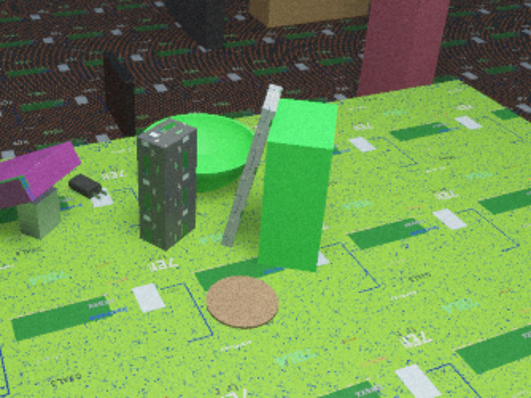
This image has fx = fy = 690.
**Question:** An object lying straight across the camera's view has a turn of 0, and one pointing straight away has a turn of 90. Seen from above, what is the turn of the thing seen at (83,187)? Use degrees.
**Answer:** 35

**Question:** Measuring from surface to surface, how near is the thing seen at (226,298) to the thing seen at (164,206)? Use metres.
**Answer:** 0.090

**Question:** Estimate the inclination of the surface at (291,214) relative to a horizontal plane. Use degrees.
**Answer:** 90

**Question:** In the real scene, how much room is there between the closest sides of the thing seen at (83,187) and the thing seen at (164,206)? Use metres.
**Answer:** 0.097

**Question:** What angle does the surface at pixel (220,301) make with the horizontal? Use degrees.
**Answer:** 0

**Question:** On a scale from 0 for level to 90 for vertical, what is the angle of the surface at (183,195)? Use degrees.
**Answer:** 90

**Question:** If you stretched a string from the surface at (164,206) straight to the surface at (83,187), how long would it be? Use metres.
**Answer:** 0.182

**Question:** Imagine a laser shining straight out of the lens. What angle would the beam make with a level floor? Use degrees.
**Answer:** 34

